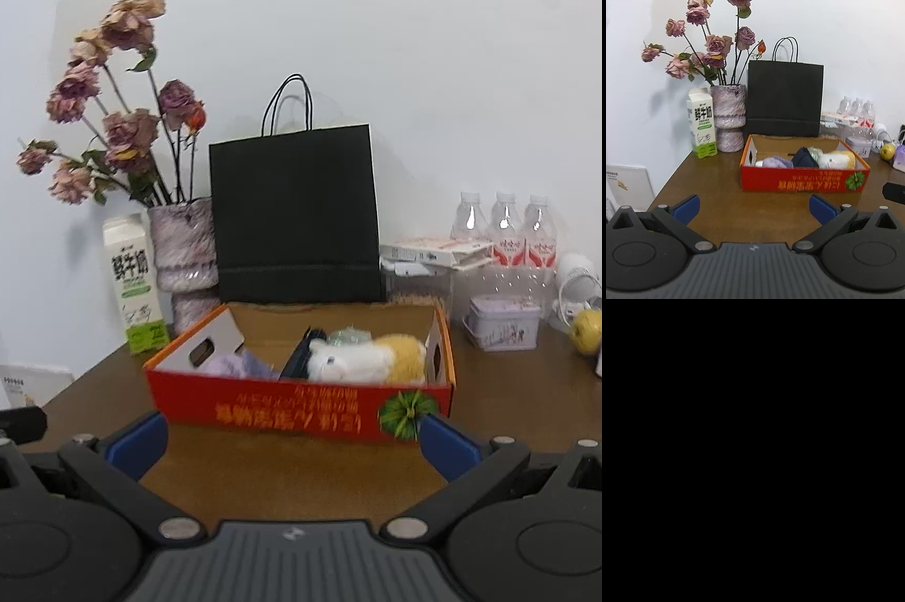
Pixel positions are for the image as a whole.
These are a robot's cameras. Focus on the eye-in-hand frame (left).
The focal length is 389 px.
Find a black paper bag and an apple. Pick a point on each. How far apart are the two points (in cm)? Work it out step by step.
Black paper bag: at (294, 213), depth ~ 55.7 cm
Apple: at (591, 330), depth ~ 43.7 cm
Offset in the image plane ~ 45.9 cm
Depth offset = 55.7 - 43.7 = 12.0 cm
Distance = sqrt(offset in the image plane**2 + depth offset**2) = sqrt(45.9**2 + 12.0**2) = 47.4 cm
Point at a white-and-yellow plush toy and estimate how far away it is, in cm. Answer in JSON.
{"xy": [367, 360], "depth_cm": 36.6}
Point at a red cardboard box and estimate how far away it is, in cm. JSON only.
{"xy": [294, 408], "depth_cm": 37.8}
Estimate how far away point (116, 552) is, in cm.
4.6
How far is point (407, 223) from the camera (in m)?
0.63
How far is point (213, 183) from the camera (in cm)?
57.2
